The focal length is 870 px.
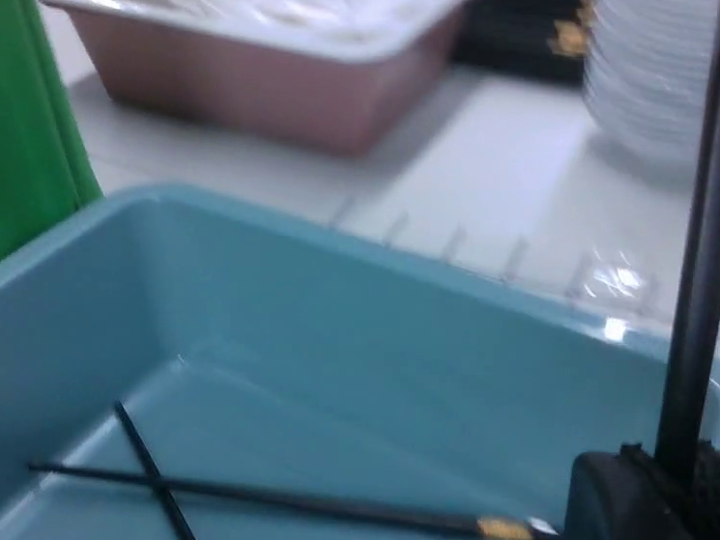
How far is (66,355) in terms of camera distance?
408 mm

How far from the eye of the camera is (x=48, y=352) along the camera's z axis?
1.308 ft

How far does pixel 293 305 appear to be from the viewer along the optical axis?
42.3cm

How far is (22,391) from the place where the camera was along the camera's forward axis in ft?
1.289

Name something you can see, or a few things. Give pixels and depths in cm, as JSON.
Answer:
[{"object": "blurred pink bin", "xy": [266, 88], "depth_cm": 62.7}]

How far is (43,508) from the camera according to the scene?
394mm

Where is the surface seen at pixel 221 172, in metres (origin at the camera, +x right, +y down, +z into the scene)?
(-0.102, -0.072, 0.645)

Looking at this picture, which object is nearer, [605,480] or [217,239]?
[605,480]

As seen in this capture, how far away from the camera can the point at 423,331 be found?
38.4 centimetres

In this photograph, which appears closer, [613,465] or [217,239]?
[613,465]

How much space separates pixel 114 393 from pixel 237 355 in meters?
0.066

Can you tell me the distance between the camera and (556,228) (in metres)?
0.575

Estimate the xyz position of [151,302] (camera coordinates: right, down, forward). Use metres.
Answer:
(-0.108, 0.017, 0.446)

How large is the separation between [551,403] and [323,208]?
27.6 centimetres

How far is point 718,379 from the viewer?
32.6 cm

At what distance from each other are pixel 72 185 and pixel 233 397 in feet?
0.436

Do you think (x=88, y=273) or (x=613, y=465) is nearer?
(x=613, y=465)
